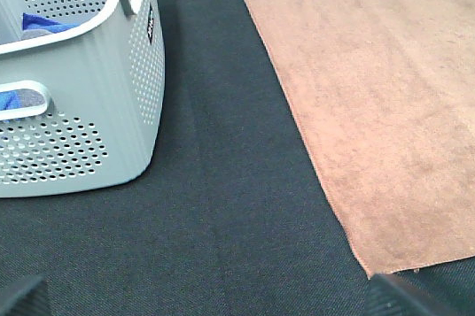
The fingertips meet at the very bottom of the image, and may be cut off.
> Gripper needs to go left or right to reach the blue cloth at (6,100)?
Looks like left.
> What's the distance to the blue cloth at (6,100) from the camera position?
It's about 44.5 cm away.
